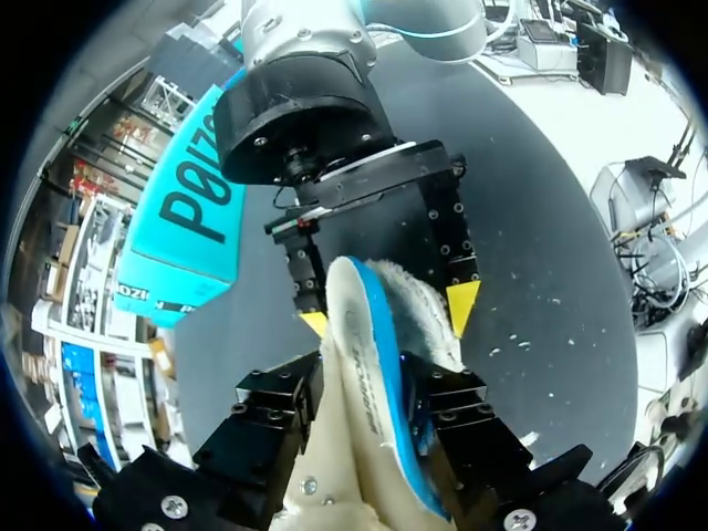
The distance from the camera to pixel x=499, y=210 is 15 centimeters.
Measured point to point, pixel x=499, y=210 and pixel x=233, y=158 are 17 centimeters apart.
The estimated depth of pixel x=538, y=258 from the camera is 13 centimeters.
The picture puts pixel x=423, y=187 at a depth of 11 centimeters.
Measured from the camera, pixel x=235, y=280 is 28 centimeters away.
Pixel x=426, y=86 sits 22 centimeters from the camera.
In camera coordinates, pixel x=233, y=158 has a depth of 8 centimeters.
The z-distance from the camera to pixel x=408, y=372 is 9 centimeters.
